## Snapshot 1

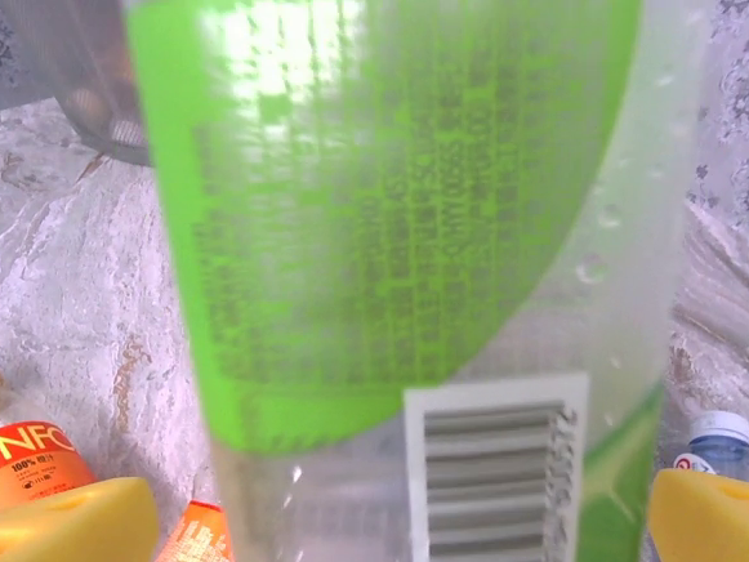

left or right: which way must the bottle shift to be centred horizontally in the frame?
right
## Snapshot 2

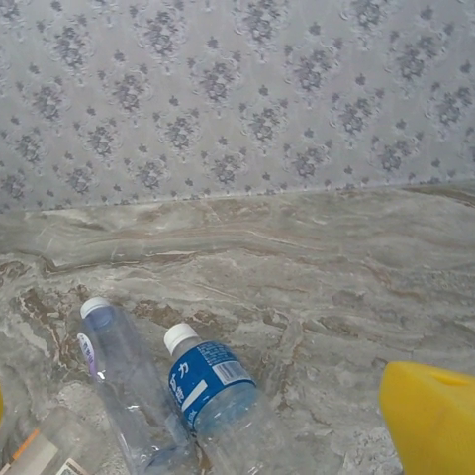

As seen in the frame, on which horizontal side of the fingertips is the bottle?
left
